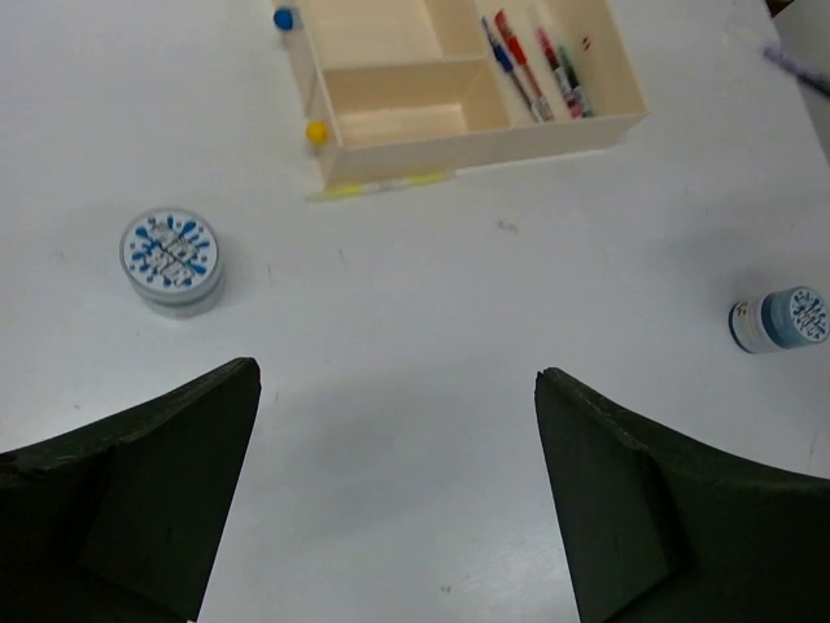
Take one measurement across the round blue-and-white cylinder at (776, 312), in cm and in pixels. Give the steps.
Real size ≈ 6.3 cm
Opposite edges: (773, 292), (784, 350)
Size in pixels = √((784 - 773)² + (350 - 292)²) = 59 px
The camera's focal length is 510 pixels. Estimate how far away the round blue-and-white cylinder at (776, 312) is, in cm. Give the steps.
Depth = focal length · real size / size in pixels = 510 · 6.3 / 59 = 54.5 cm
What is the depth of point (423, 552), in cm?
42.3
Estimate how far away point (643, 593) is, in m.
0.078
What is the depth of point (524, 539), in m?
0.453
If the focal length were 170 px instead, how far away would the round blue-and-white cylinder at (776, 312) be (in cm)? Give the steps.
Depth = focal length · real size / size in pixels = 170 · 6.3 / 59 = 18.2 cm
